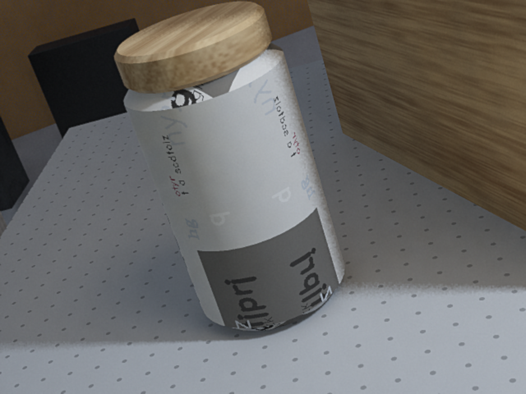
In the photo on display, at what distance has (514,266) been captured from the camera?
1.141 feet

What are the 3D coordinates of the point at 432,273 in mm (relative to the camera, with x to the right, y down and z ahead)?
(72, 33, 360)

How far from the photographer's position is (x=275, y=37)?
4.086 m

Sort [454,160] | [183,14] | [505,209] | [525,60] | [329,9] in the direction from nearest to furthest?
[525,60], [183,14], [505,209], [454,160], [329,9]

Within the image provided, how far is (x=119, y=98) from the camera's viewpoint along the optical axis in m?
3.534

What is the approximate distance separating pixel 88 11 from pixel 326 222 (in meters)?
3.615

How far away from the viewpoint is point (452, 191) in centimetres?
41.8

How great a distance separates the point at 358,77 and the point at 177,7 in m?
3.548

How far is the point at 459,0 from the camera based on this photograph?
34.2 cm

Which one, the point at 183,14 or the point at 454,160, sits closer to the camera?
the point at 183,14

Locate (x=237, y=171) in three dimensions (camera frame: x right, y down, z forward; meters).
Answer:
(-0.009, -0.010, 0.320)

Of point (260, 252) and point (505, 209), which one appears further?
point (505, 209)

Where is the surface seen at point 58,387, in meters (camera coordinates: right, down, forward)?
(-0.087, 0.082, 0.364)

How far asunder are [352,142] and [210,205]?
19.9cm

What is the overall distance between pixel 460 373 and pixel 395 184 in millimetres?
160

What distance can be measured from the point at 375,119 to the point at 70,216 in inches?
7.90

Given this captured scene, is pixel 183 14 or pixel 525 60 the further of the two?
pixel 183 14

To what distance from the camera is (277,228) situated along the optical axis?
33.3cm

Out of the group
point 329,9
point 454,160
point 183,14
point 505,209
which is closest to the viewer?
point 183,14

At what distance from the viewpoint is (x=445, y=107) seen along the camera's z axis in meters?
0.389

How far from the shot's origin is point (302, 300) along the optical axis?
34.8 centimetres

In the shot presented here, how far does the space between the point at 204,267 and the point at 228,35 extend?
3.78 inches

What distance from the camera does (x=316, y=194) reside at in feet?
1.138
